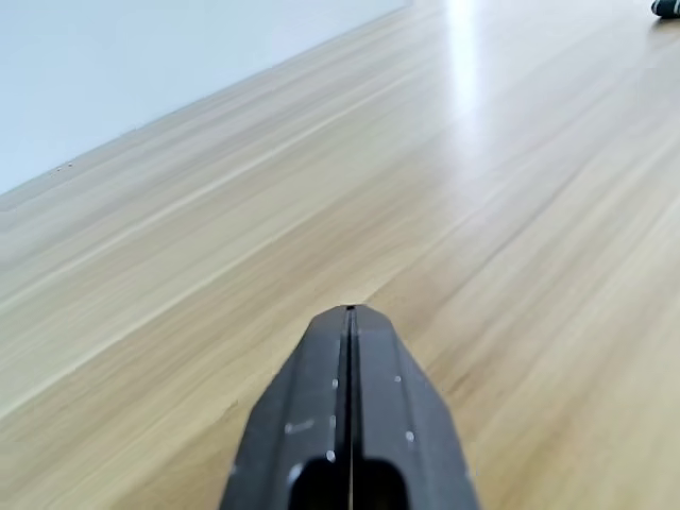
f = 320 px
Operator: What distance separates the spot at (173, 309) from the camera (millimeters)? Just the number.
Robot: 168
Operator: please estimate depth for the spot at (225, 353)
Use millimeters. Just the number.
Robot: 137
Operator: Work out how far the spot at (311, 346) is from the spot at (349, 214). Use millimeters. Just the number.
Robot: 128
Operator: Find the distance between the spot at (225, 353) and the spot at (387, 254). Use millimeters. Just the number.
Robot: 85
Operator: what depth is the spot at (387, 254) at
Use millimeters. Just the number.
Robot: 155
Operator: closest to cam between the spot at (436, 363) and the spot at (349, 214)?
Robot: spot at (436, 363)
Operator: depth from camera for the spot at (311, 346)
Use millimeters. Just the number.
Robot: 72
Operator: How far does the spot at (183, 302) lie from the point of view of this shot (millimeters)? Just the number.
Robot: 171
